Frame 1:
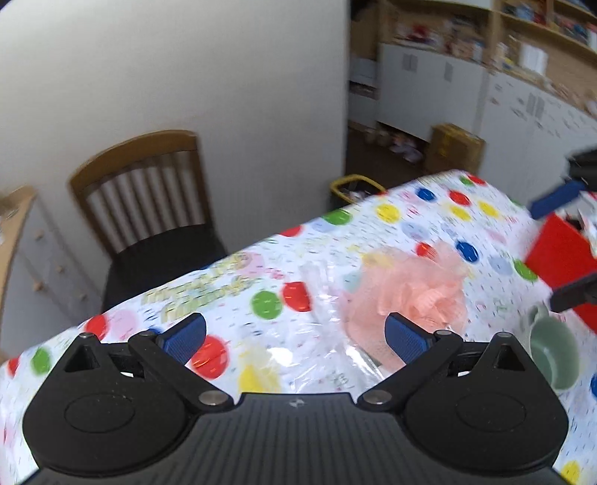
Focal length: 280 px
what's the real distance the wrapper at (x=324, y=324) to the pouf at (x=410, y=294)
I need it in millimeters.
108
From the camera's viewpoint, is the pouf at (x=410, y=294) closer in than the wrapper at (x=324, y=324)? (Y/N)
Y
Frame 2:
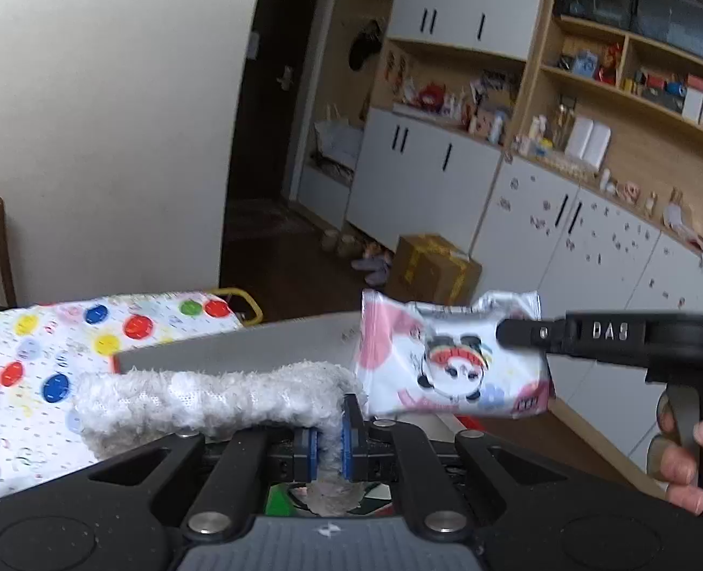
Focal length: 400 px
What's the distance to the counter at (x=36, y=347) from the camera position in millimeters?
384
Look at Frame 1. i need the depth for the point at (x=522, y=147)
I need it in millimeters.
1301
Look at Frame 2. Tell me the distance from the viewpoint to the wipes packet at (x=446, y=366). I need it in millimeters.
221
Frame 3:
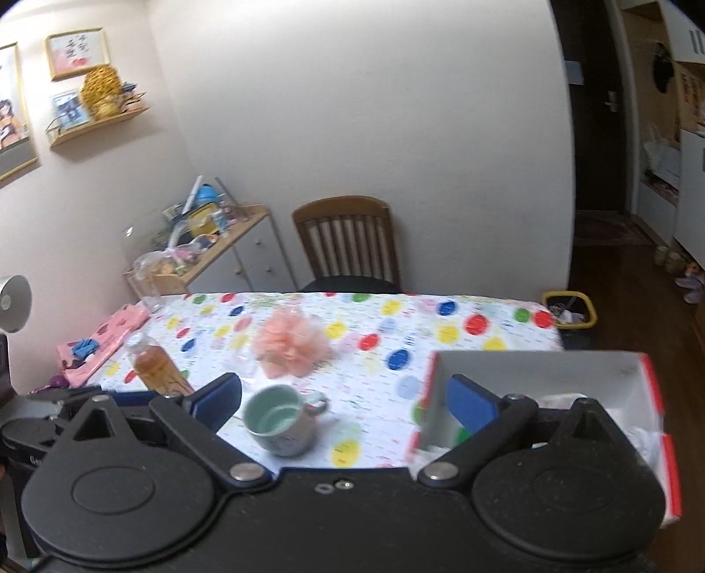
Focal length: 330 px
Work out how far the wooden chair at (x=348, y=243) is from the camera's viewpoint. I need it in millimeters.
1329
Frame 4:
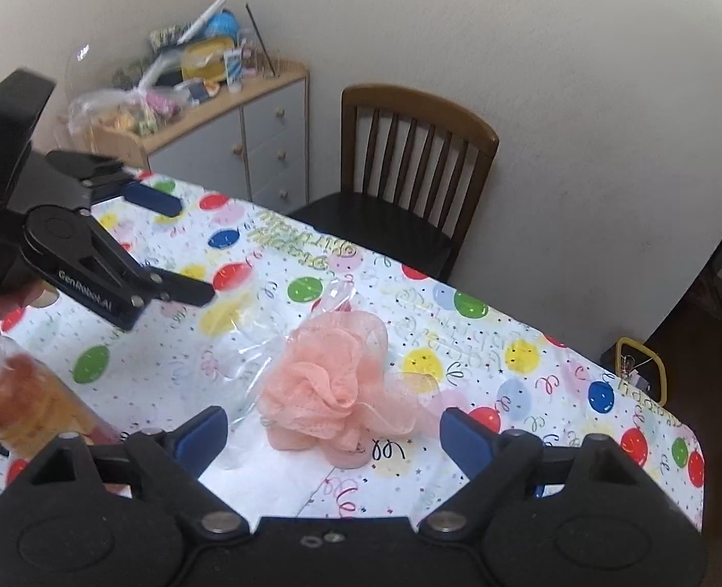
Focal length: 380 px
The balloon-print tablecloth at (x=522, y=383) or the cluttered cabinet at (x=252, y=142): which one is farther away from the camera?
cluttered cabinet
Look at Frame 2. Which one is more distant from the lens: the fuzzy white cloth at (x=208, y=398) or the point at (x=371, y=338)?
point at (x=371, y=338)
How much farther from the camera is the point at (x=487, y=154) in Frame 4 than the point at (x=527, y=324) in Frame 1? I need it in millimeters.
535
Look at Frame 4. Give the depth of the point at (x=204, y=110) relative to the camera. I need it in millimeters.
708
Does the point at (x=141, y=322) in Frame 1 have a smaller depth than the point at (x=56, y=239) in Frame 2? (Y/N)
Y
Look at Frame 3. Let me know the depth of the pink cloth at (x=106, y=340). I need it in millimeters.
804
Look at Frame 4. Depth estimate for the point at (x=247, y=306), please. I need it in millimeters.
383
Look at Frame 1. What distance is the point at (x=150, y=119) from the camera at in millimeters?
694
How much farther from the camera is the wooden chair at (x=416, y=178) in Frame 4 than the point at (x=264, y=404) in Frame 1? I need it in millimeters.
966
